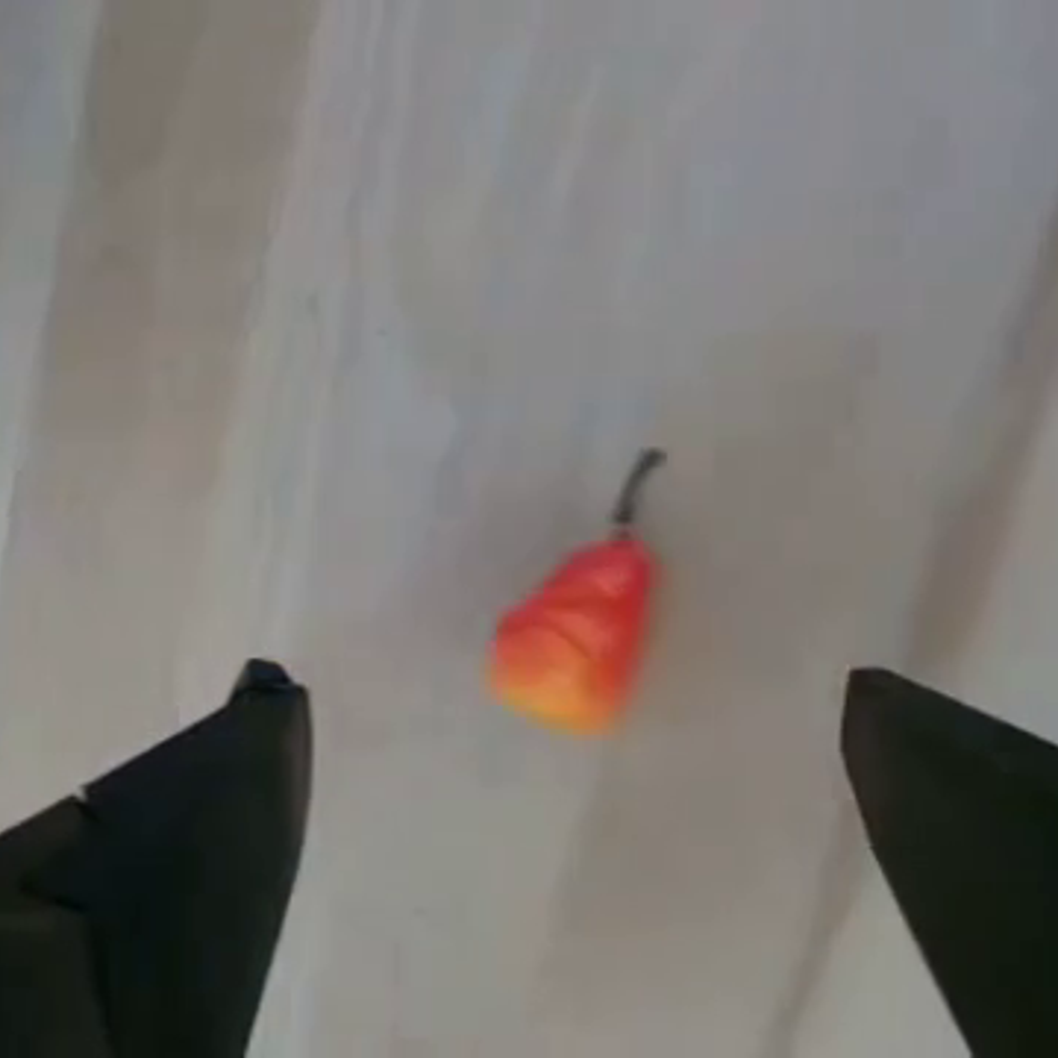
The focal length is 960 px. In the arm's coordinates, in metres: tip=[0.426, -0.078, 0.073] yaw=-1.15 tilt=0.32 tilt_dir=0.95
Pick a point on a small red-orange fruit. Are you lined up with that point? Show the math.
Small red-orange fruit: pixel (574, 636)
Going straight down, the gripper lands at: (599, 628)
Error right in the image ~ -0.004 m
Error up in the image ~ -0.002 m
Image right, in the arm's axes = (cos(yaw), sin(yaw)) = (cos(-1.15), sin(-1.15)) = (0.408, -0.913)
Image up, in the arm's axes = (-sin(yaw), cos(yaw)) = (0.913, 0.408)
Move = error right * image right + error up * image up = -0.004 * (0.408, -0.913) + (-0.002) * (0.913, 0.408) = (-0.003, 0.003) m
Goal = tip + move = (0.426, -0.078) + (-0.003, 0.003) = (0.423, -0.075) m
Length of the move = sqrt((-0.003)**2 + 0.003**2) = 0.004 m
Lined up (within 0.02 m)? 0.004 < 0.02, so yes
